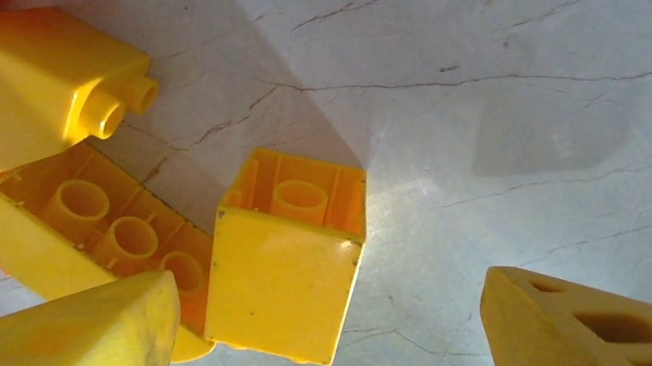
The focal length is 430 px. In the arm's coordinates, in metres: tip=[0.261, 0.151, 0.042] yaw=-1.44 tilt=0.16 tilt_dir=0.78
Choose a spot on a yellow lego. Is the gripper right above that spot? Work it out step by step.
Yellow lego: pixel (289, 238)
Where the gripper would land: (328, 292)
Offset right in the image ≈ -0.007 m
Offset up in the image ≈ 0.014 m
Image right, in the arm's axes = (cos(yaw), sin(yaw)) = (cos(-1.44), sin(-1.44)) = (0.130, -0.991)
Image up, in the arm's axes = (-sin(yaw), cos(yaw)) = (0.991, 0.130)
Move = offset right × image right + offset up × image up = -0.007 × (0.130, -0.991) + 0.014 × (0.991, 0.130) = (0.013, 0.009) m
New position = tip + move = (0.261, 0.151) + (0.013, 0.009) = (0.274, 0.160) m
Distance to move = √(0.013² + 0.009²) = 0.016 m
Lined up (within 0.02 m)? 0.016 < 0.02, so yes
